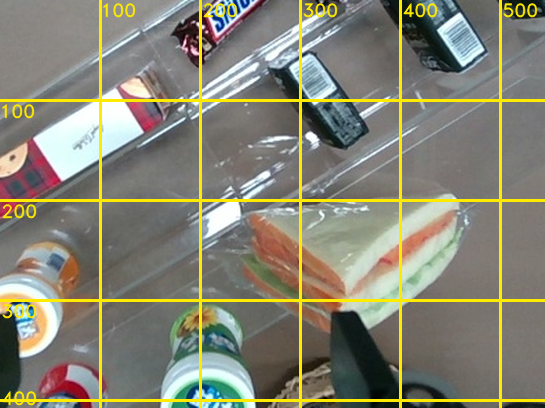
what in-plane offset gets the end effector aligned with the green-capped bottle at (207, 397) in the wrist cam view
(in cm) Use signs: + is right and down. 0.6, 11.5
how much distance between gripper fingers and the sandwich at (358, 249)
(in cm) 15.5
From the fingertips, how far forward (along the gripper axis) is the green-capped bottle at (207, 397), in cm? 13.3
